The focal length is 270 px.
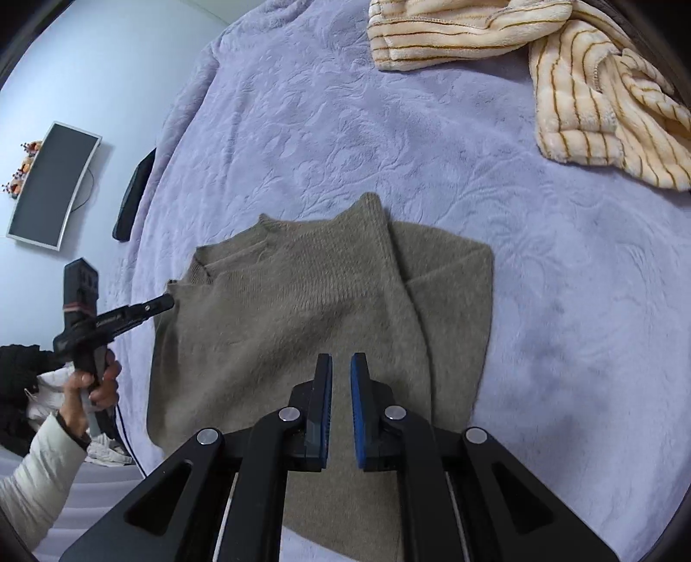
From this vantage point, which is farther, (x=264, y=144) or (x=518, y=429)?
(x=264, y=144)

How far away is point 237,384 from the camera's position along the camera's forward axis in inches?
7.95

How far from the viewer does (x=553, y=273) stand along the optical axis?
11.1 centimetres

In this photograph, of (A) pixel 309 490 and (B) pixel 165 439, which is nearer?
(A) pixel 309 490

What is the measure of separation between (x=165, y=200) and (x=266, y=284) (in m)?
0.430

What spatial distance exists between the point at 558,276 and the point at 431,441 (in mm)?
118

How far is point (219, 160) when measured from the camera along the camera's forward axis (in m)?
0.344

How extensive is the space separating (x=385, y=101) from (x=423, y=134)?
0.226ft

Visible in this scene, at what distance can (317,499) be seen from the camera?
0.481 feet

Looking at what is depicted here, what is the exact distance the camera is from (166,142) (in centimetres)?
53.5

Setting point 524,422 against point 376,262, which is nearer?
point 524,422

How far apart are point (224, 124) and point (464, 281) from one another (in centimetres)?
47.1

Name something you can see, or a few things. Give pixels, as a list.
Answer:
- wall screen (52,186)

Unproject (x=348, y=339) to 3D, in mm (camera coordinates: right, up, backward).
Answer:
(6, -28, -164)

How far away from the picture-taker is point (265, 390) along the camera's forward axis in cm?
18.9

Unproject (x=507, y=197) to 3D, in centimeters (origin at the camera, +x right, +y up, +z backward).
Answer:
(10.3, 5.9, -13.2)

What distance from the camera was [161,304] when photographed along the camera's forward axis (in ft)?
0.970

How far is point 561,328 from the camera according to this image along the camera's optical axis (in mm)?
105
